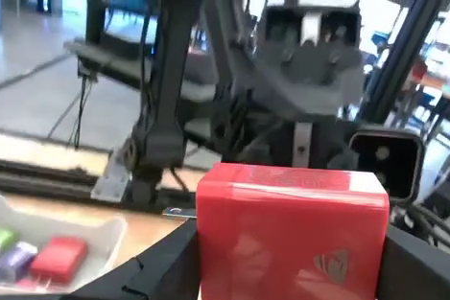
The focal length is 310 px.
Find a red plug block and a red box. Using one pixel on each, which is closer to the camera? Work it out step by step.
Red plug block: at (58, 260), depth ≈ 38.8 cm
Red box: at (293, 220), depth ≈ 8.9 cm
Depths: 8.9 < 38.8
Answer: red box
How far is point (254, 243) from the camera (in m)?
0.092
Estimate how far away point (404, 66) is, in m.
0.500
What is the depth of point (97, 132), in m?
2.462
